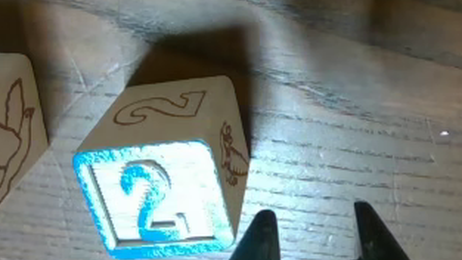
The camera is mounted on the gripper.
**Question:** Any idea how wide the blue-edged block @ (154,200) is? (Unit: meters) Answer in a sentence.
**Answer:** I'd put it at 0.029 m.

